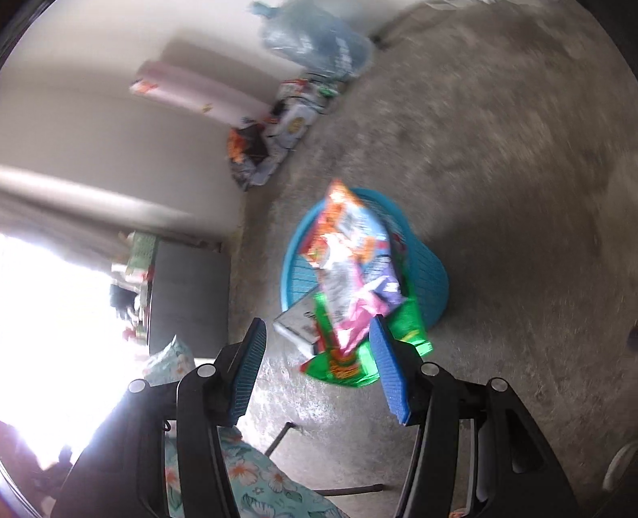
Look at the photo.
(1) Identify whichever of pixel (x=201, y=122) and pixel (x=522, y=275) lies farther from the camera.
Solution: Pixel (x=201, y=122)
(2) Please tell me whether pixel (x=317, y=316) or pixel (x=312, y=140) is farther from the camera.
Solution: Pixel (x=312, y=140)
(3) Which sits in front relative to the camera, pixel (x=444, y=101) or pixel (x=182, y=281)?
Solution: Pixel (x=444, y=101)
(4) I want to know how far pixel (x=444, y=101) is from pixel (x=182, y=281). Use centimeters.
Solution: 125.4 centimeters
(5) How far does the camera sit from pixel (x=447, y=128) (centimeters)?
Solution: 45.2 centimeters
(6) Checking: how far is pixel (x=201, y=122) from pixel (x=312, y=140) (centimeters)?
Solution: 82.2 centimeters
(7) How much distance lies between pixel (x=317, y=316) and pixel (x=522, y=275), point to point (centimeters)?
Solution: 34.4 centimeters
